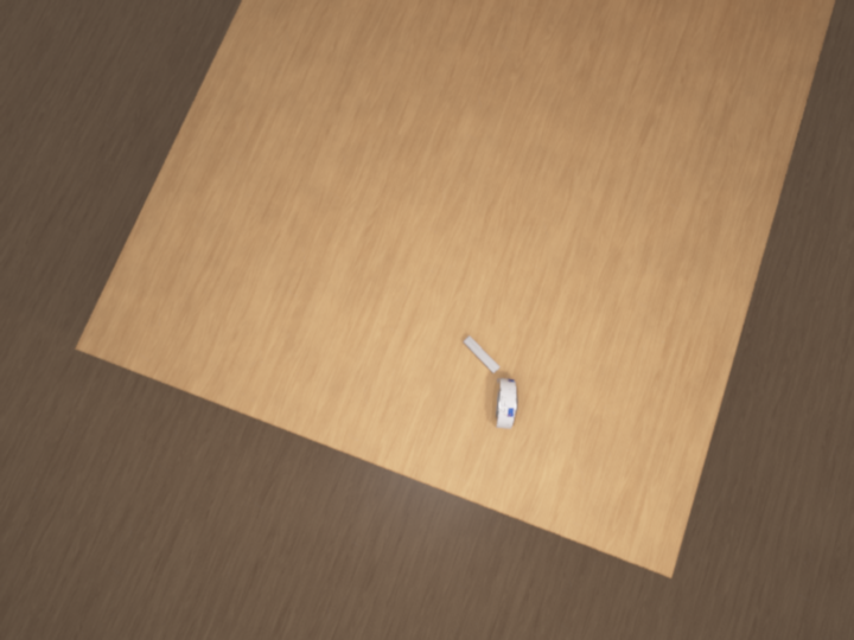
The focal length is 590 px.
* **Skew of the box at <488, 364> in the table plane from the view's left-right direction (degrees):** 47°
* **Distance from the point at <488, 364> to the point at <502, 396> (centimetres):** 9 centimetres
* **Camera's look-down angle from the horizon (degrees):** 80°
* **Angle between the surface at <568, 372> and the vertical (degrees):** 90°
